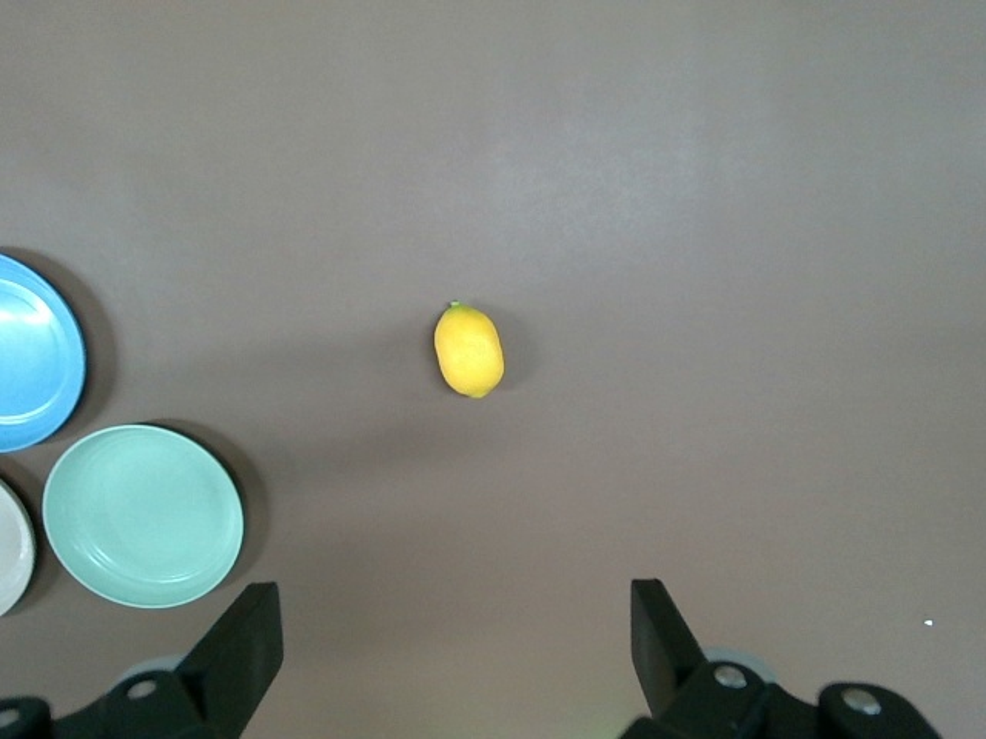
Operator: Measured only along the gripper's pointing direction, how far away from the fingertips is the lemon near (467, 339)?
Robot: roughly 387 mm
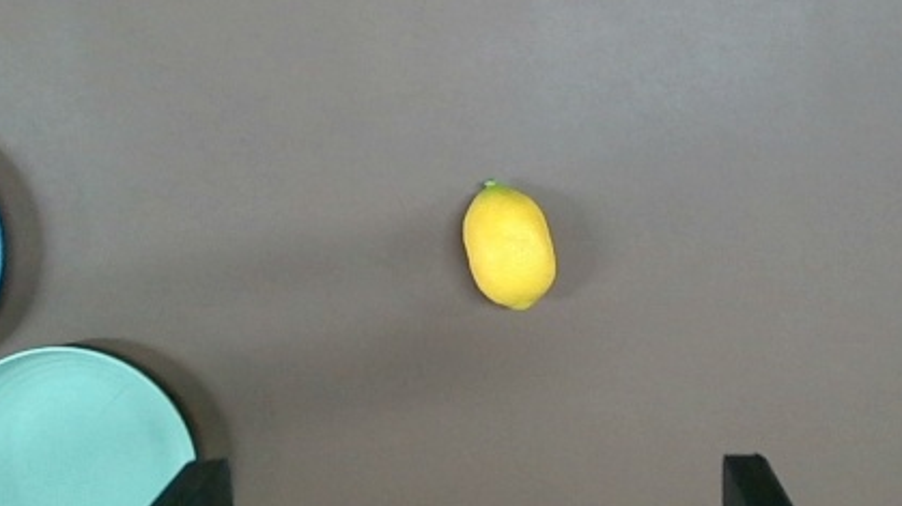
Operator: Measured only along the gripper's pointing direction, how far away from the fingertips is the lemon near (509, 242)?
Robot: roughly 406 mm
